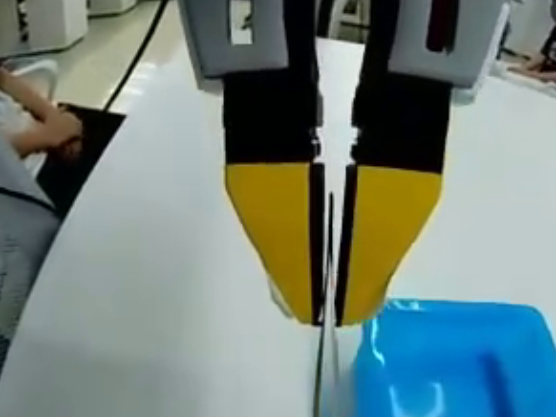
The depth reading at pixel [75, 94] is 2.211m.
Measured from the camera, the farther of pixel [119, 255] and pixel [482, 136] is pixel [482, 136].
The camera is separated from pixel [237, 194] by 0.098m.
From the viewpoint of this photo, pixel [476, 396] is 0.215m away.
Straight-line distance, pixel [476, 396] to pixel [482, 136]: 0.398m.
